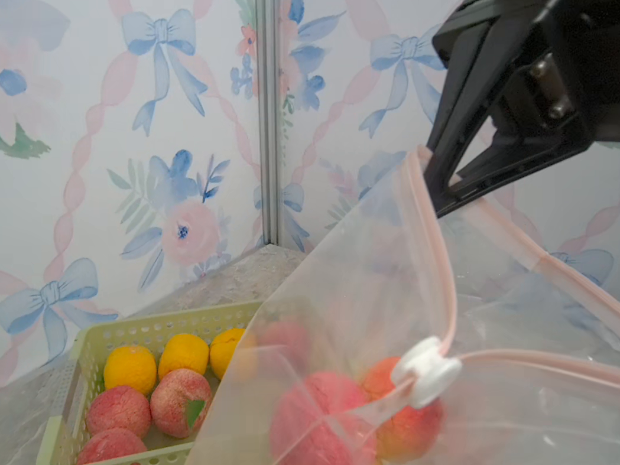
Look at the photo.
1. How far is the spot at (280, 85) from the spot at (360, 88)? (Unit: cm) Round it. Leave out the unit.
18
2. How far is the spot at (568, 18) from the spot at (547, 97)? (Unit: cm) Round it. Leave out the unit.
3
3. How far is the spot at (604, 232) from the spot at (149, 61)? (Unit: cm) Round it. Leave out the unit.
75
